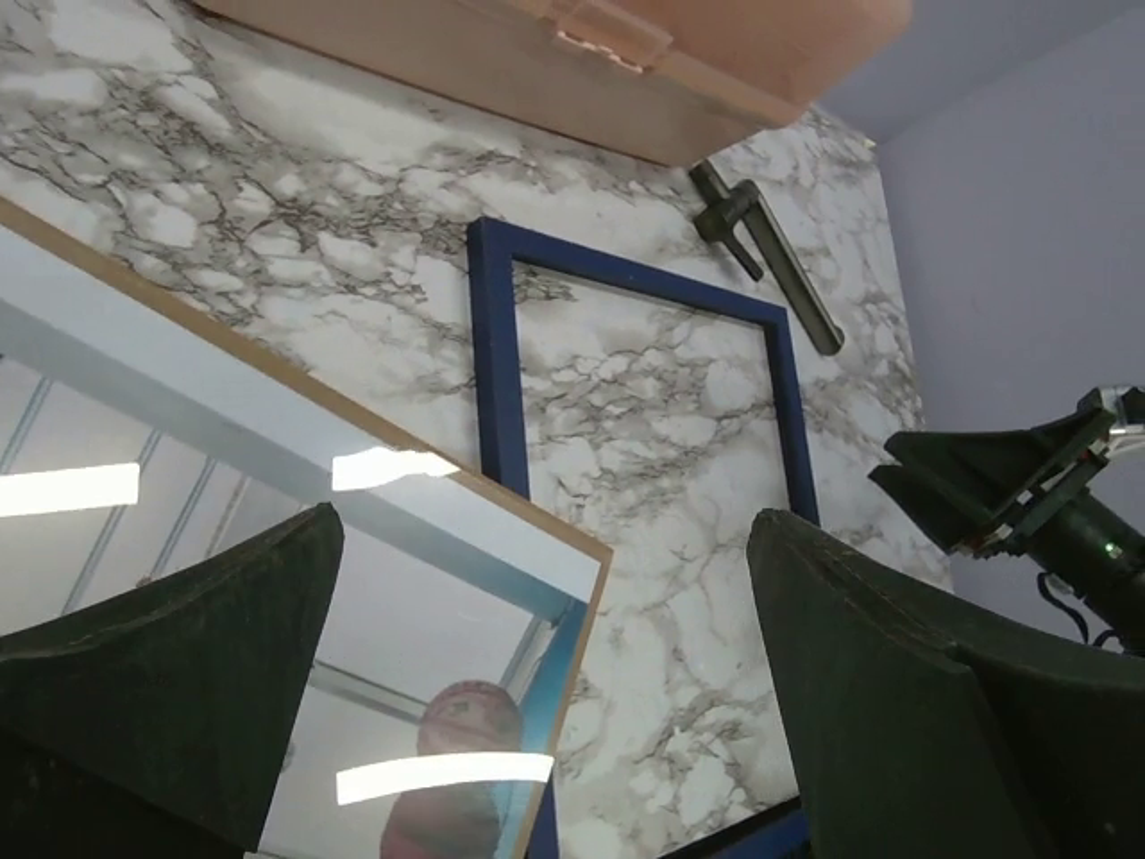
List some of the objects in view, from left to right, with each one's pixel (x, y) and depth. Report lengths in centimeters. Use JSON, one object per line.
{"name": "glass-topped display box", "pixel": [144, 439], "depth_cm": 30.6}
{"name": "blue rectangular frame", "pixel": [494, 247], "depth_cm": 44.0}
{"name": "pink object", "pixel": [675, 83], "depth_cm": 45.1}
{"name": "dark metal bar handle", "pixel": [805, 301], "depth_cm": 68.2}

